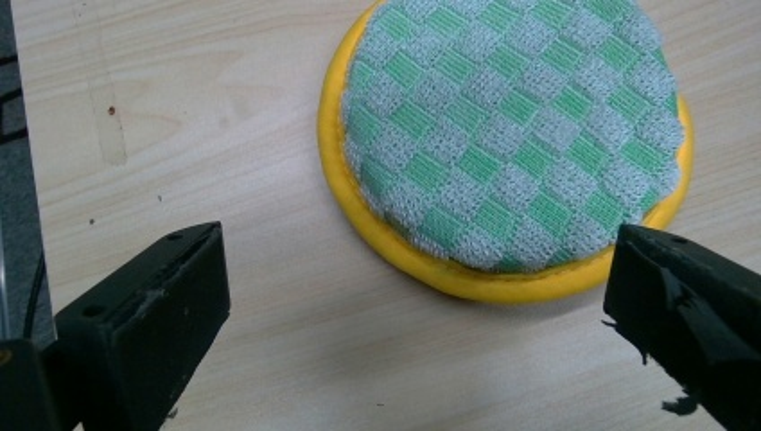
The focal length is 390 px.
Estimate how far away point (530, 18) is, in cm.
12.4
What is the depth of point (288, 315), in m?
0.14
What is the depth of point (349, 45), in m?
0.14
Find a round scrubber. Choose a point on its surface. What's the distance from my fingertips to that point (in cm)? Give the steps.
Where the fingertips would meet: at (413, 241), depth ≈ 11.4 cm
Round scrubber: at (512, 135), depth ≈ 11.7 cm
Ahead = object depth - fingertip depth = 11.7 - 11.4 = 0.3 cm
Right of the fingertips ≈ 3.0 cm
Down from the fingertips ≈ -3.2 cm
Total distance = sqrt(ahead^2 + right^2 + down^2) = sqrt(0.3^2 + 3.0^2 + (-3.2)^2) = 4.4 cm
